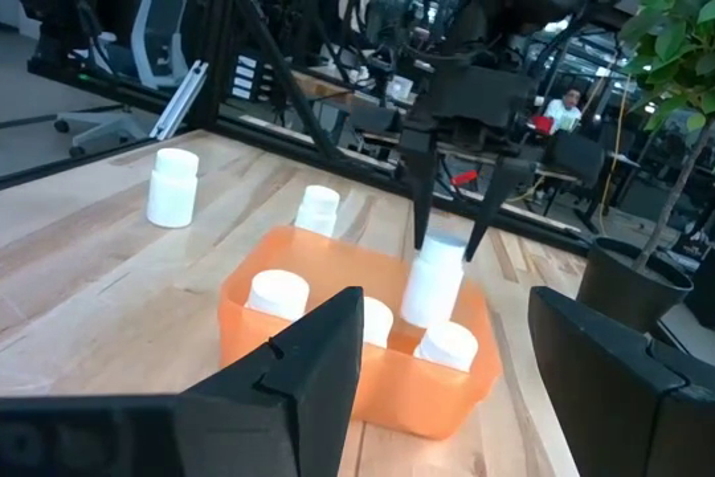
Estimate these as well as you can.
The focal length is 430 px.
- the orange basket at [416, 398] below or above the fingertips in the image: below
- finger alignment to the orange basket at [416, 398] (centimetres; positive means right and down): -1.1, 13.8
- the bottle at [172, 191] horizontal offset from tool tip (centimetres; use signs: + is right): -24.2
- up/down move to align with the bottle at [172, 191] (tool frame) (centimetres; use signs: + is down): 4.5
